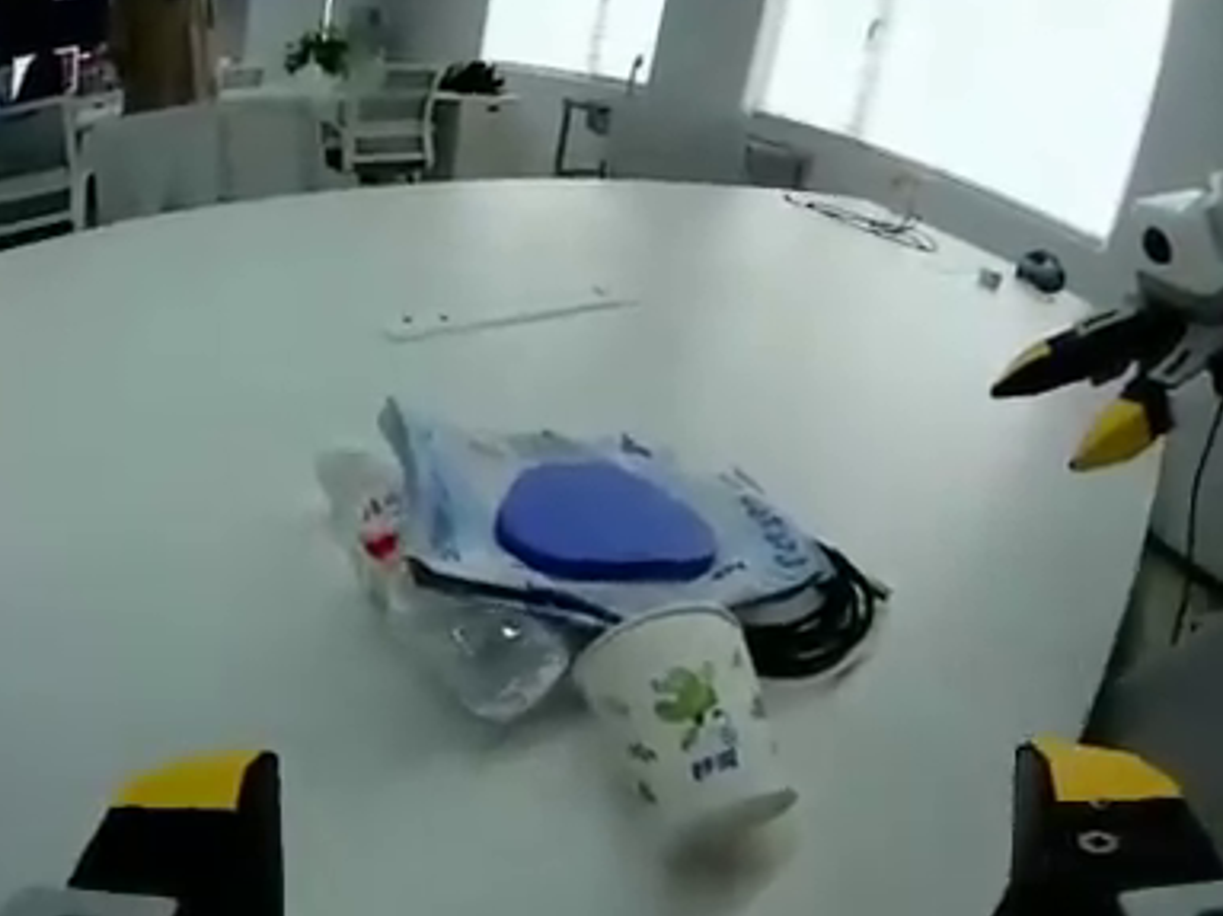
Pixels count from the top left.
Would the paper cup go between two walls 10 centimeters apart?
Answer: yes
